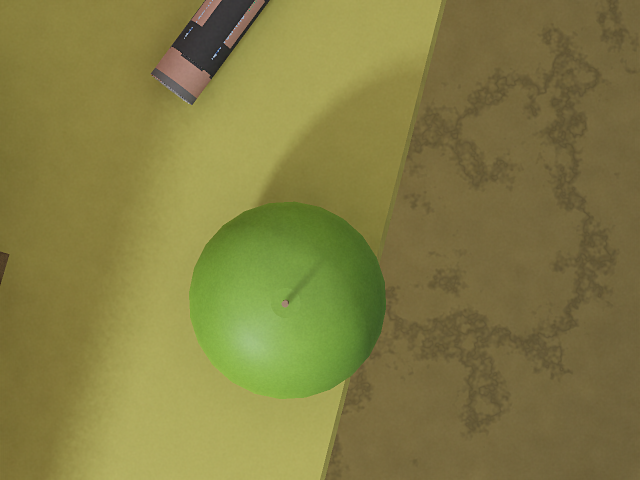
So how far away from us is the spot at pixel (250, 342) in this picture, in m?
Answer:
roughly 0.555 m
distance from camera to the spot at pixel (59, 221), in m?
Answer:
roughly 0.622 m
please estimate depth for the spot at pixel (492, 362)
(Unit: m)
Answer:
roughly 1.360 m
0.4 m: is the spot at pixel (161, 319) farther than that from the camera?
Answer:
yes
